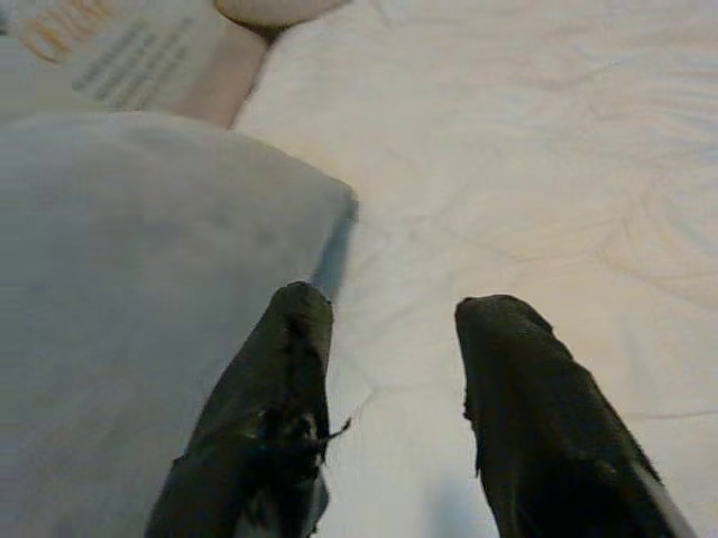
**Give an estimate of the distance between point (145, 235) and point (314, 30). Report lengths in cm.**
78.0 cm

**distance camera point (145, 235)
Report lengths in cm.**
23.7 cm

**Distance from point (588, 299) to point (664, 433)? Report lengths in cm.**
7.9 cm

